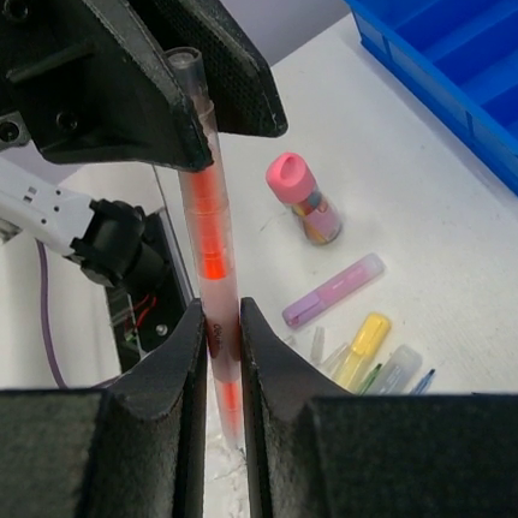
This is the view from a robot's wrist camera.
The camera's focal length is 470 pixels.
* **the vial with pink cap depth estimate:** 446 mm
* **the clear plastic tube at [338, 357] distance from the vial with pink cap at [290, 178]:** 182 mm
